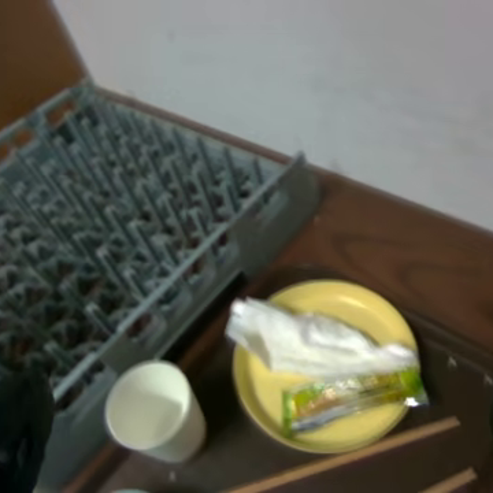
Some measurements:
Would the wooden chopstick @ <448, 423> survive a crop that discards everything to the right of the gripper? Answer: No.
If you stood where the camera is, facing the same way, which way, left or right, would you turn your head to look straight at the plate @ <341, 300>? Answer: Right.
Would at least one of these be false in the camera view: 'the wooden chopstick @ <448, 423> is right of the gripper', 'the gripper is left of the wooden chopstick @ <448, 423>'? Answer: No.
